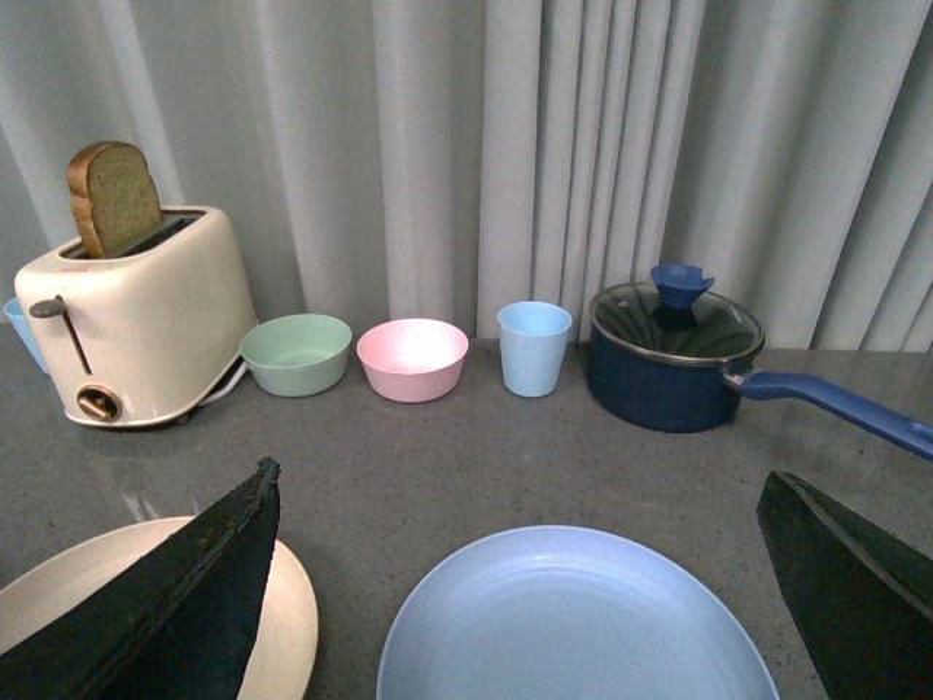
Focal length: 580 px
TCP correction for the light blue plate near (576, 619): 63 millimetres right, 268 millimetres down
the cream plate near (296, 619) separation from fingertips: 308 millimetres
